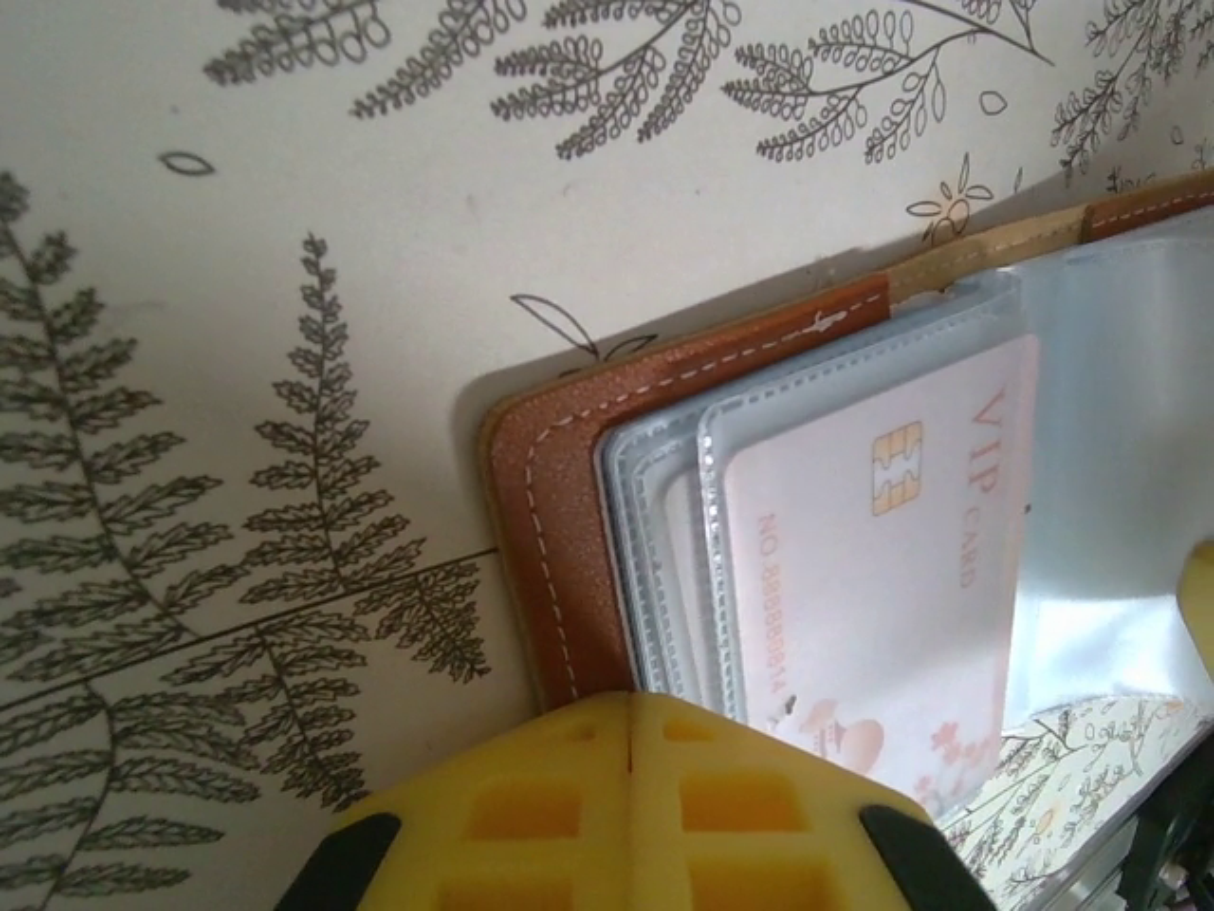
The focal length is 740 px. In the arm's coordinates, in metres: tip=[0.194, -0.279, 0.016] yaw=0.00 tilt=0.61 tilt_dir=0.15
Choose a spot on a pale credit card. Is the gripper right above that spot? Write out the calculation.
Pale credit card: pixel (875, 530)
Where the gripper would land: (606, 706)
Error right in the picture: about 0.034 m
Error up in the picture: about 0.021 m
Picture right, in the arm's axes = (cos(yaw), sin(yaw)) = (cos(0.00), sin(0.00)) = (1.000, 0.000)
Picture up, in the arm's axes = (-sin(yaw), cos(yaw)) = (0.000, 1.000)
Move = error right * picture right + error up * picture up = 0.034 * (1.000, 0.000) + 0.021 * (0.000, 1.000) = (0.034, 0.021) m
New position = tip + move = (0.194, -0.279) + (0.034, 0.021) = (0.228, -0.258) m
Length of the move = sqrt(0.034^2 + 0.021^2) = 0.040 m
Lined up (within 0.02 m)? 0.040 >= 0.02, so no
